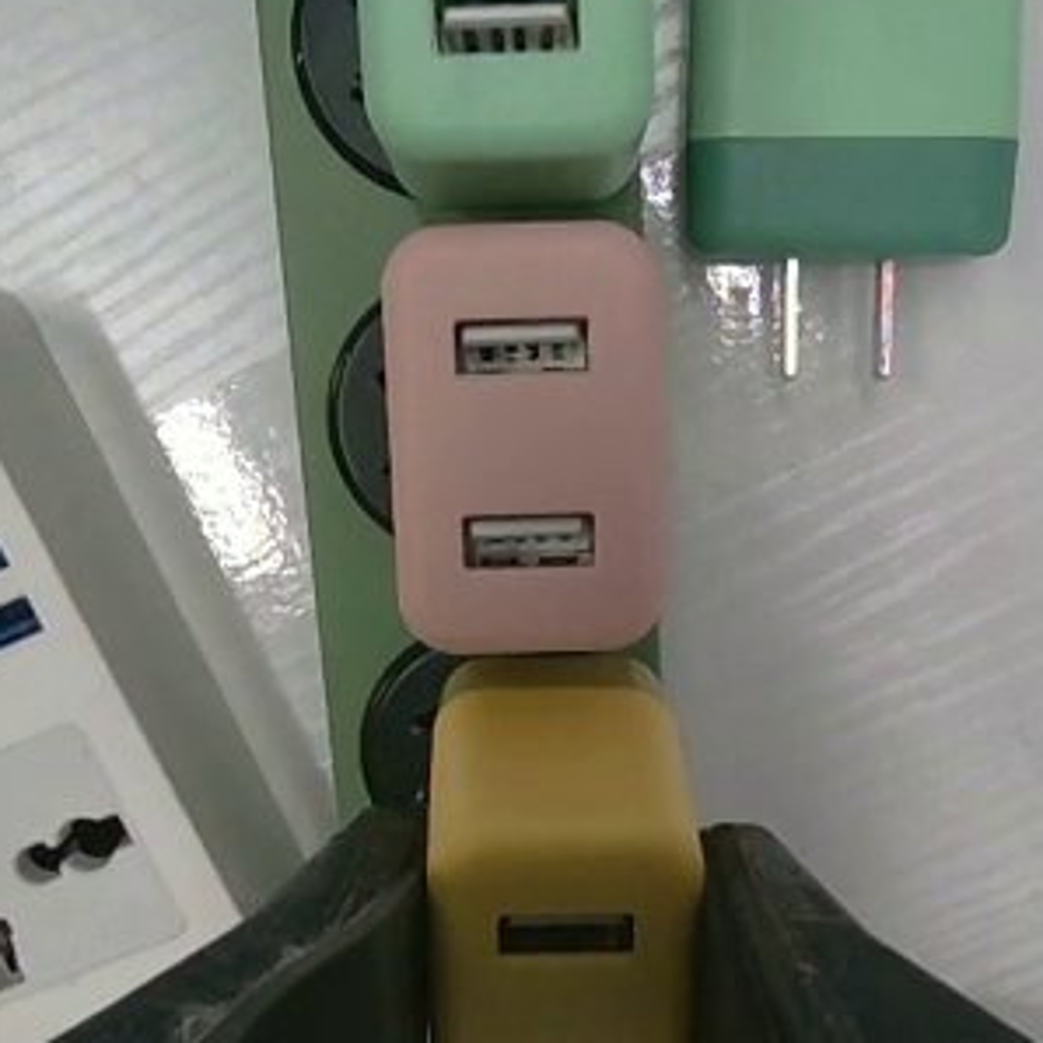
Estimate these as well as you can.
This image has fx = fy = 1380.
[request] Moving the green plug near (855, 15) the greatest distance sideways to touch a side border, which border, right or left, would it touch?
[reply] left
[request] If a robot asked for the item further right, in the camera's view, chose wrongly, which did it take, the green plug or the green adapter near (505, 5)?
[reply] the green adapter
